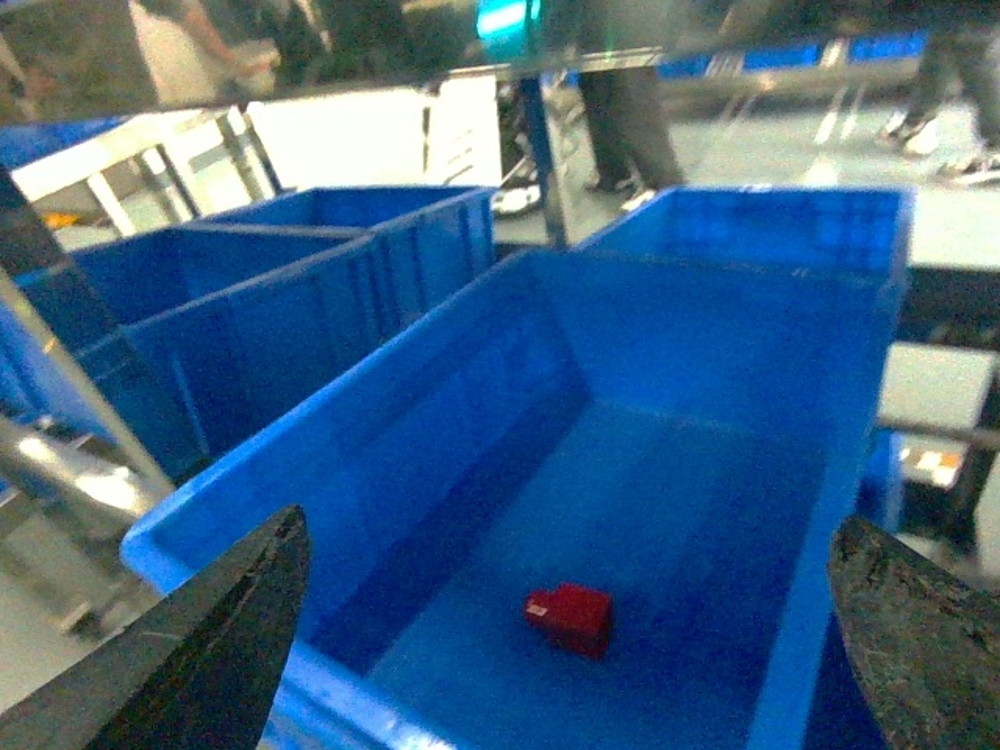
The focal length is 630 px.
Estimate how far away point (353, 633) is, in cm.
45.5
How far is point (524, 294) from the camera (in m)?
0.61
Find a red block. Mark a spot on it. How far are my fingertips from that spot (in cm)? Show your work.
Where the fingertips would meet: at (565, 532), depth ≈ 10.1 cm
Red block: at (574, 617), depth ≈ 41.3 cm
Forward = object depth - fingertip depth = 41.3 - 10.1 = 31.2 cm
Right of the fingertips ≈ 3.3 cm
Down from the fingertips ≈ 12.7 cm
Distance = √(forward² + right² + down²) = √(31.2² + 3.3² + 12.7²) = 33.8 cm
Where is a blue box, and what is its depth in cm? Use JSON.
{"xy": [391, 455], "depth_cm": 48.5}
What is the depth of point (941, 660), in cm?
7.6
